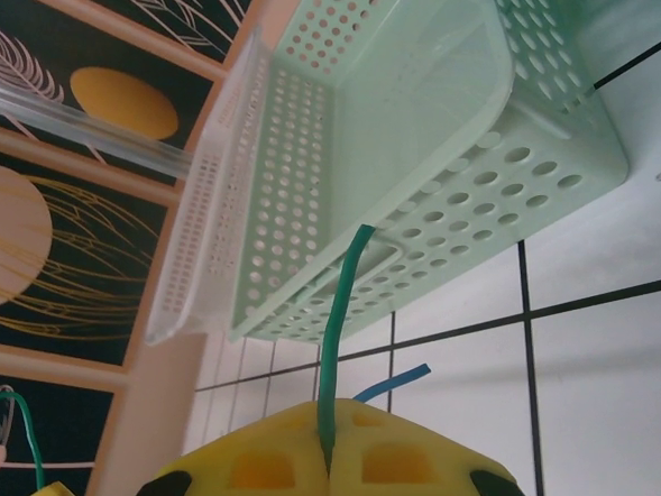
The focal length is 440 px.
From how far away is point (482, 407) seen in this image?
207mm

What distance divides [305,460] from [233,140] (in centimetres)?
39.3

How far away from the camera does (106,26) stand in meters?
0.616

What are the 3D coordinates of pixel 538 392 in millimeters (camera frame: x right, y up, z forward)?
(87, -60, 185)

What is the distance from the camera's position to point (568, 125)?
15.6cm

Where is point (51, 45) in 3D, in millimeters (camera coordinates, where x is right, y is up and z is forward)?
(-420, 304, 657)

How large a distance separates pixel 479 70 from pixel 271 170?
19.5cm

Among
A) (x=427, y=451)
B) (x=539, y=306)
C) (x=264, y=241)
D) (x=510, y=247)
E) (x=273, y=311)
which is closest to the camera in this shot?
(x=427, y=451)

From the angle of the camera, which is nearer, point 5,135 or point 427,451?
point 427,451

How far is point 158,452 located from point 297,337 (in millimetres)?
528

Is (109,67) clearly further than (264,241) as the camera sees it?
Yes

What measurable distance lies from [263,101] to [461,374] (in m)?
0.337

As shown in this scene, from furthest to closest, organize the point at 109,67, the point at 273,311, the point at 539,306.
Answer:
the point at 109,67, the point at 273,311, the point at 539,306

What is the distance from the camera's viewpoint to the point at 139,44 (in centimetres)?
63.8

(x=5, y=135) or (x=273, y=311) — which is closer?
(x=273, y=311)

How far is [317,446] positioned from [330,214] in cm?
34.8

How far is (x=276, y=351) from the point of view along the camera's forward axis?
44.5 centimetres

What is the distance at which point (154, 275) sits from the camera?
79.3 cm

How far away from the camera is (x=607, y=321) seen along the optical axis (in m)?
0.169

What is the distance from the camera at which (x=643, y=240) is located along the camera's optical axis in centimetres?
16.7

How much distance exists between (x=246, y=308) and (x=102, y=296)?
52.5 cm

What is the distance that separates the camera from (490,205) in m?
0.186

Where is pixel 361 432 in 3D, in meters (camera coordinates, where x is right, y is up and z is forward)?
(0.005, -0.031, 0.074)
